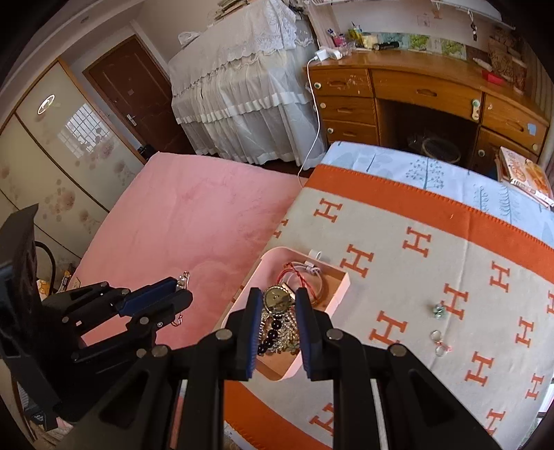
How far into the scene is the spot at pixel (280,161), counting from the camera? I'd estimate 152.7 centimeters.
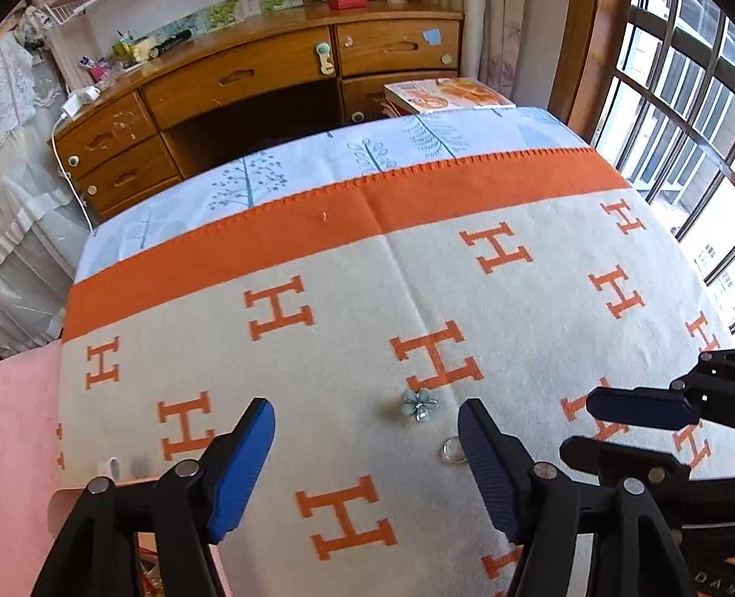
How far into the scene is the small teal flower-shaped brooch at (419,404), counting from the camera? I'd estimate 18.3 centimeters.
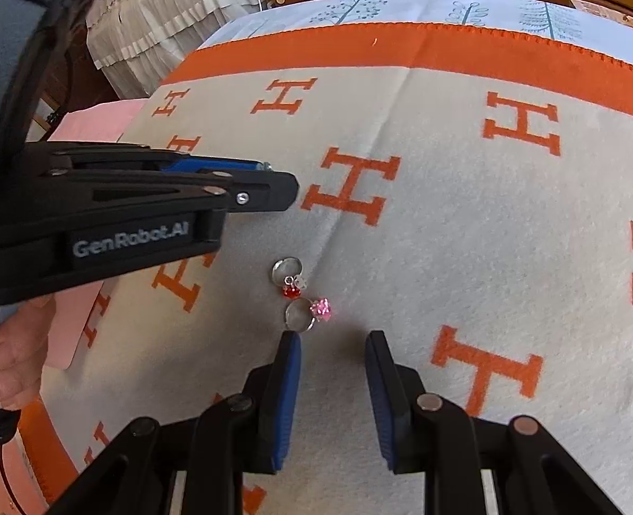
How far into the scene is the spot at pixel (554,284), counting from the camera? I'd estimate 10.9 centimeters.
